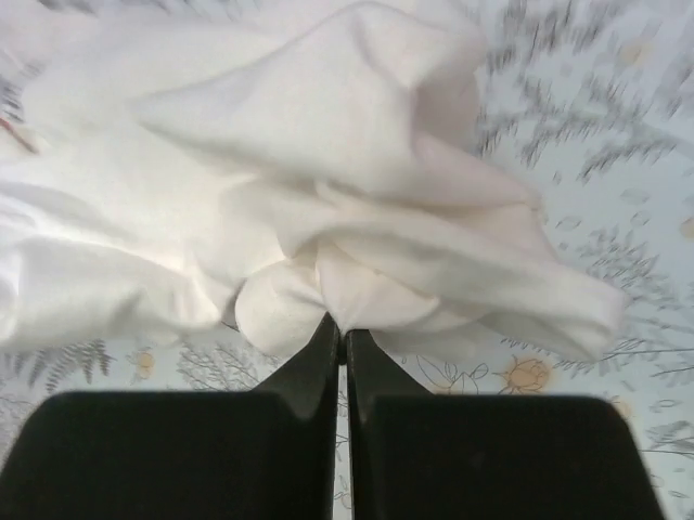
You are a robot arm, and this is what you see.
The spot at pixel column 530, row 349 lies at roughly 226 millimetres from the camera.
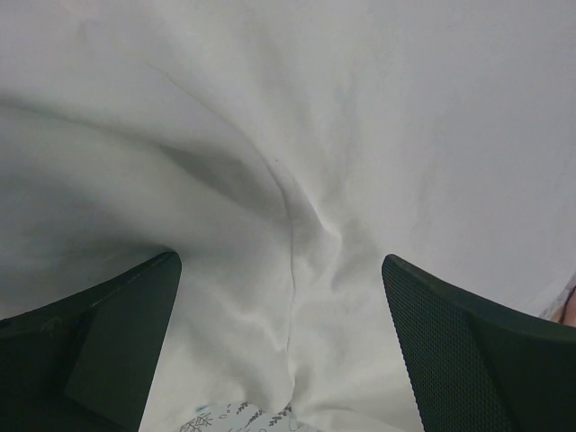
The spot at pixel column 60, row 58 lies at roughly 105 millimetres from the camera.
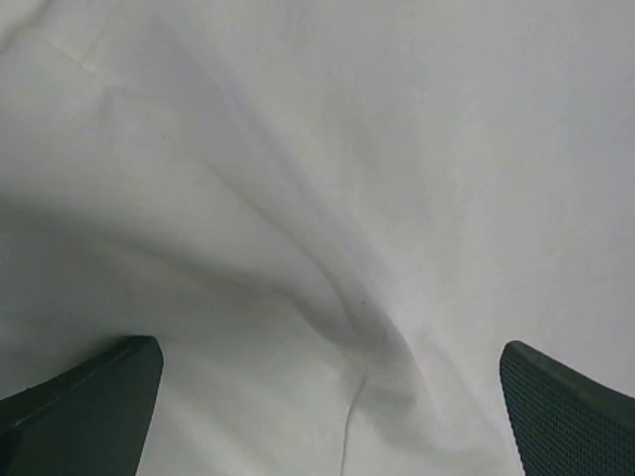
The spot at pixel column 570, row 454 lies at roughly 102 millimetres from the camera.
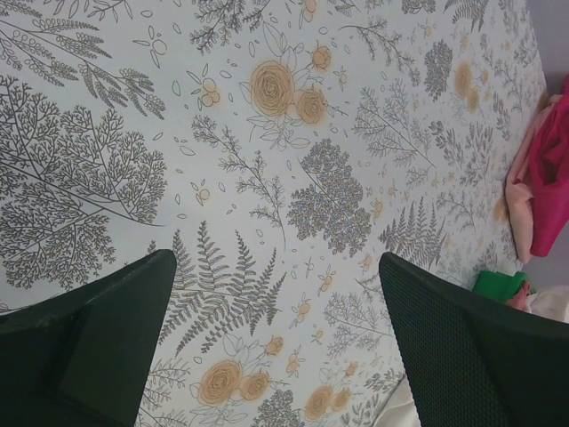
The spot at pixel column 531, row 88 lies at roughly 552 millimetres from the camera.
